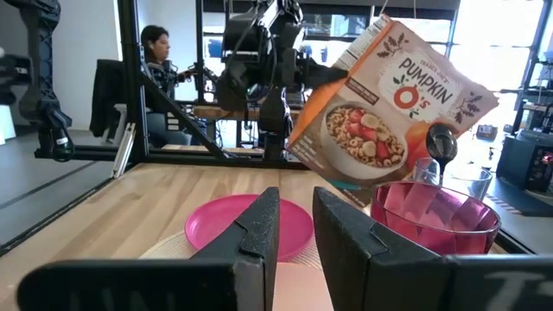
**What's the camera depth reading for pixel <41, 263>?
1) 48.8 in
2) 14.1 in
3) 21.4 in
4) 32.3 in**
2

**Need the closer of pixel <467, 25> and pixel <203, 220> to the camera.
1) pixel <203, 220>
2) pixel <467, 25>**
1

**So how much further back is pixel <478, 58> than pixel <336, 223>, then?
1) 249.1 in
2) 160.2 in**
2

